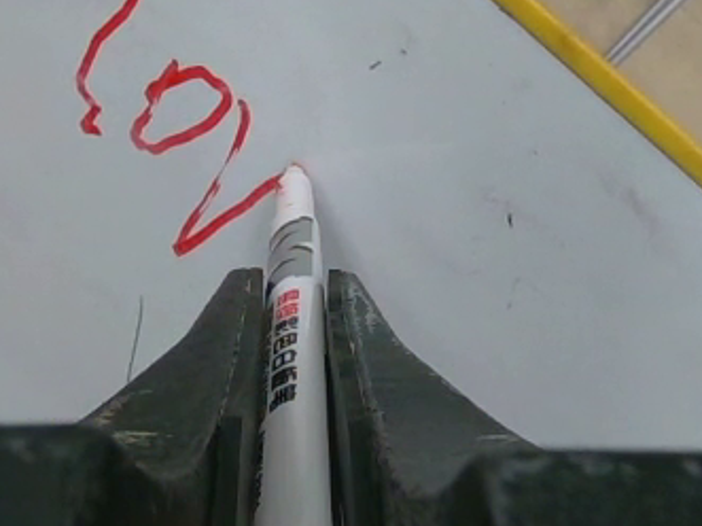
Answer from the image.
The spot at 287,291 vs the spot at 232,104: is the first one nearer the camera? yes
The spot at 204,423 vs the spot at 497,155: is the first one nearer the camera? yes
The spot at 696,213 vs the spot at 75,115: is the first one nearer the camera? yes
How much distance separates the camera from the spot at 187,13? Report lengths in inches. 7.4 inches
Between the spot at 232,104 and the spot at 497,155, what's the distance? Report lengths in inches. 2.4 inches
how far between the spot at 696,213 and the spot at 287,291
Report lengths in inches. 3.3 inches
